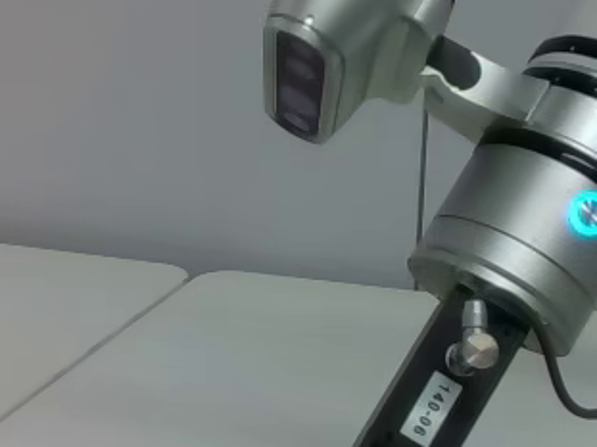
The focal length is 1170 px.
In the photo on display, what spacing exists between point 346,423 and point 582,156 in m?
0.29

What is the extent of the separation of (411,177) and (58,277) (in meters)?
0.26

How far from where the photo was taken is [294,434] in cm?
60.9

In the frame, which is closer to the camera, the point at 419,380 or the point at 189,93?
the point at 419,380

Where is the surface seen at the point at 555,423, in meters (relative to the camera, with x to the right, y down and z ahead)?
(0.138, 0.108, 0.629)

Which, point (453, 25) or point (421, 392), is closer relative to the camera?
point (421, 392)

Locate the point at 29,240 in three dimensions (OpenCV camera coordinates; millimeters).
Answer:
(-213, 14, 926)

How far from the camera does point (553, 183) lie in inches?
14.68

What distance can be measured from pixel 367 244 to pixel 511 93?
0.47m

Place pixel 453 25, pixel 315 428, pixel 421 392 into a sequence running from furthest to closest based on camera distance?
pixel 453 25 > pixel 315 428 > pixel 421 392

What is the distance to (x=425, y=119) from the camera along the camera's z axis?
817 millimetres

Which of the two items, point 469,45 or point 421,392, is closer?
point 421,392

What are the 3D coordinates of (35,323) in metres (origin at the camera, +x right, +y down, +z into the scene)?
(-0.170, 0.065, 0.753)

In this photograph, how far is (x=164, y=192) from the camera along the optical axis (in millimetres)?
886

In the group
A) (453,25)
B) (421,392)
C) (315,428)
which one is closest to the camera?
(421,392)

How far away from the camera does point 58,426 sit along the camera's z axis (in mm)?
610

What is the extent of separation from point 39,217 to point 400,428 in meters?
0.62

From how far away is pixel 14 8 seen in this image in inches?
34.37

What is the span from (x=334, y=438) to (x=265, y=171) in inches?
11.76

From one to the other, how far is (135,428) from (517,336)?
0.975ft

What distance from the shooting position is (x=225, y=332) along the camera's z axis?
0.75 meters

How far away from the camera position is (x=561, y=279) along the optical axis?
0.36m

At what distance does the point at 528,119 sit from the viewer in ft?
1.26
